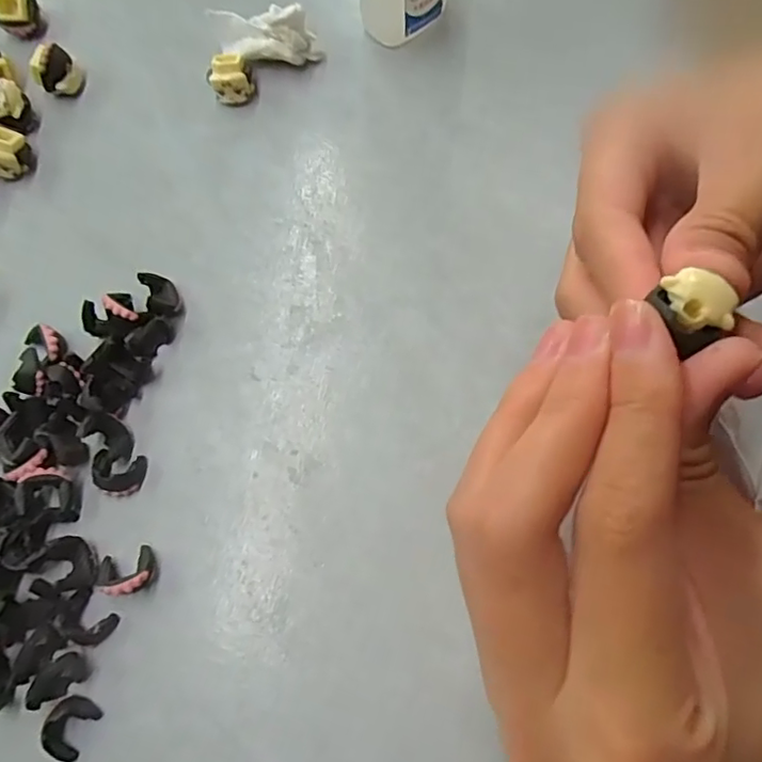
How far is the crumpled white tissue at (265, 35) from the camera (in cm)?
23.1
